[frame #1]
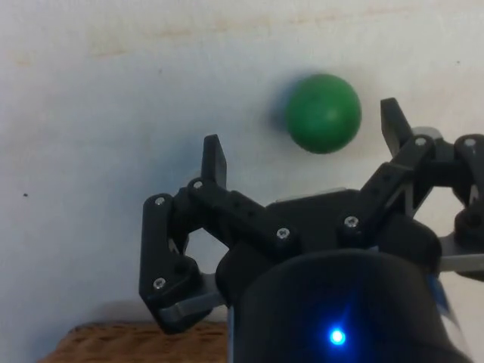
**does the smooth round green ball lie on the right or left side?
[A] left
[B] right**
B

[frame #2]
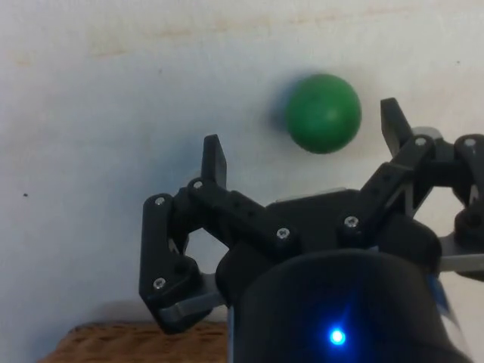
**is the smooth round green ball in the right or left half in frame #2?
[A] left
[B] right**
B

